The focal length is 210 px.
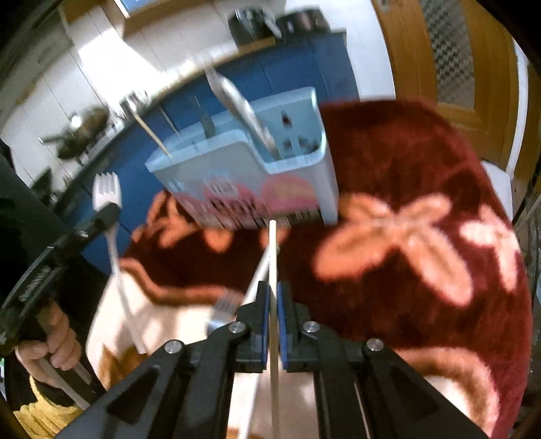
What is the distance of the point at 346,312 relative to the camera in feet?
0.466

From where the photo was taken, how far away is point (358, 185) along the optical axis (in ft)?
0.735

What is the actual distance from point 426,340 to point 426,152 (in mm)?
220

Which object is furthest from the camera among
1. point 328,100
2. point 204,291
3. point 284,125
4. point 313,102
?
point 328,100

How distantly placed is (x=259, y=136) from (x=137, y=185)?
0.642m

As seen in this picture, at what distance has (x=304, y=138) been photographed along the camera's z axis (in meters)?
0.193

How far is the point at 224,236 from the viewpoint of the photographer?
0.247 meters

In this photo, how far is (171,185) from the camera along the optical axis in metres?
0.220

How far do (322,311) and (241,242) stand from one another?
0.392ft

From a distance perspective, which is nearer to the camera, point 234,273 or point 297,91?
point 234,273

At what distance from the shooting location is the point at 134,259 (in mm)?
310

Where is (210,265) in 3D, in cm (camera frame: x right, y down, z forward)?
(-6.8, 3.5, 22.6)

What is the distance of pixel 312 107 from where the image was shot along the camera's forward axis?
0.159 metres

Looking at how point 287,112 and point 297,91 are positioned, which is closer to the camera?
point 287,112

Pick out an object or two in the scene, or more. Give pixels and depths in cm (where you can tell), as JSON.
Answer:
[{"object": "white plastic fork", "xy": [107, 188], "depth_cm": 14.6}, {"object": "pale stick", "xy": [254, 287]}, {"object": "metal fork", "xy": [225, 306], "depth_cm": 18.5}, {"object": "wooden chopstick", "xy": [273, 249]}, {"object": "metal spoon", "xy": [240, 104], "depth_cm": 17.8}, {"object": "light blue utensil holder", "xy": [220, 168], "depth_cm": 17.6}]

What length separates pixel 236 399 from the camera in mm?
125

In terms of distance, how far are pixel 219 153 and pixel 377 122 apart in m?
0.270

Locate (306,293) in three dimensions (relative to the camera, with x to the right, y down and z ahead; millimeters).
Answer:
(29, 49, 165)
